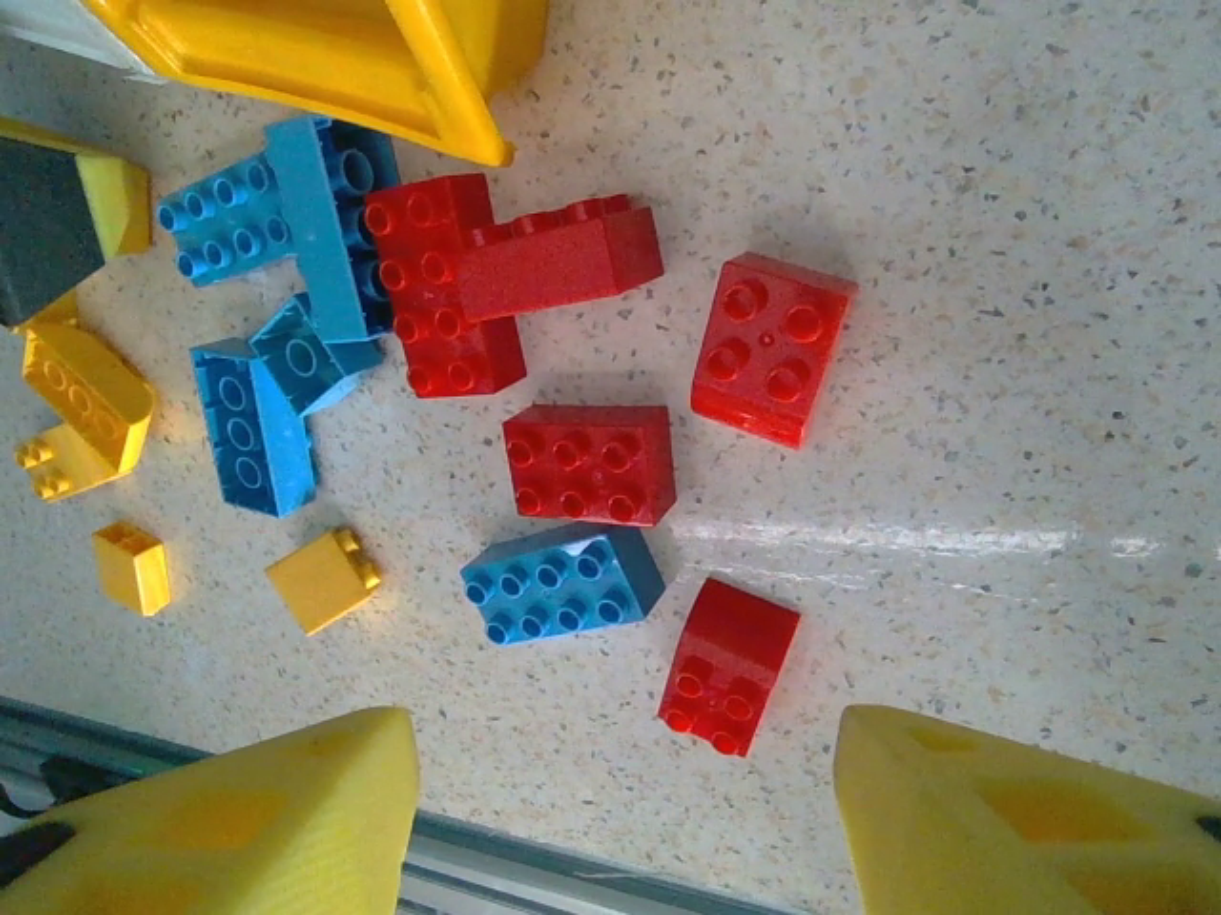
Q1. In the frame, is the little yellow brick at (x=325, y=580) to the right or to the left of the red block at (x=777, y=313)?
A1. Left.

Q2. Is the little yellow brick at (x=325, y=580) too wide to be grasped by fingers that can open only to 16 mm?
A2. Yes.

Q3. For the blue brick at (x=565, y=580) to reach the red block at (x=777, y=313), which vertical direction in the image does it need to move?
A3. Up.

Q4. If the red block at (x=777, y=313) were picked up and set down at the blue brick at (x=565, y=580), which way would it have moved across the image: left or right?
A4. Left.

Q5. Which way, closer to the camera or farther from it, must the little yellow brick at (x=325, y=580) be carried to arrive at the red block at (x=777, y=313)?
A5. Closer.

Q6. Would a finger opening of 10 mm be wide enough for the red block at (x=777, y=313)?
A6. No.

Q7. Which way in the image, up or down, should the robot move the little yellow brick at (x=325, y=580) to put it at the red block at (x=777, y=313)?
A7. Up.

